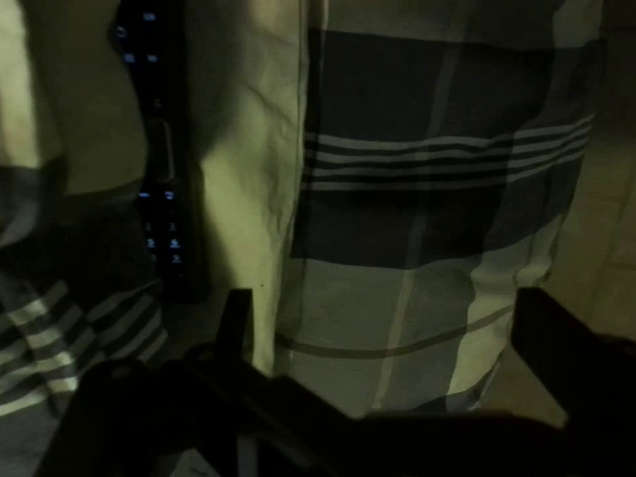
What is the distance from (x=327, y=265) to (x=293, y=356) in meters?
0.090

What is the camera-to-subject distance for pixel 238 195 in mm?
277

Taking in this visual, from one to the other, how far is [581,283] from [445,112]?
0.947 meters

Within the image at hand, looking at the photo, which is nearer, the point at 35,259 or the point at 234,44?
the point at 35,259

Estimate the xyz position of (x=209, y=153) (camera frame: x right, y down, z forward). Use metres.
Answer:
(-0.060, -0.047, 0.265)

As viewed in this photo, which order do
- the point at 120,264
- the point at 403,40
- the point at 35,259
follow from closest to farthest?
1. the point at 35,259
2. the point at 120,264
3. the point at 403,40

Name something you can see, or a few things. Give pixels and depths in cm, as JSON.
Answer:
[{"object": "remote control", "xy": [168, 159], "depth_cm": 25.1}]

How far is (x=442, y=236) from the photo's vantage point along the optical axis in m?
0.359

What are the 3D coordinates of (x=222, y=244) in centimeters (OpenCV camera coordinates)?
(-5.7, 0.4, 28.8)

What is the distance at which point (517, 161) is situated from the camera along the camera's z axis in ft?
1.194

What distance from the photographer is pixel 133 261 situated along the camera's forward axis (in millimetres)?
238

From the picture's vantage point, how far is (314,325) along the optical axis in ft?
1.226

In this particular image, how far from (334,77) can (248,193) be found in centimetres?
8.3

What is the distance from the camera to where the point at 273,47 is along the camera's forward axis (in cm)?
24.4

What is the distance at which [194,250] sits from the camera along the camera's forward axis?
27.9 centimetres

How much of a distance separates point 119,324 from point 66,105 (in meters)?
0.107

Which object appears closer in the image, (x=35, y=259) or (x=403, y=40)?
(x=35, y=259)

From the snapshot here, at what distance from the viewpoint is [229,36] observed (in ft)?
0.785
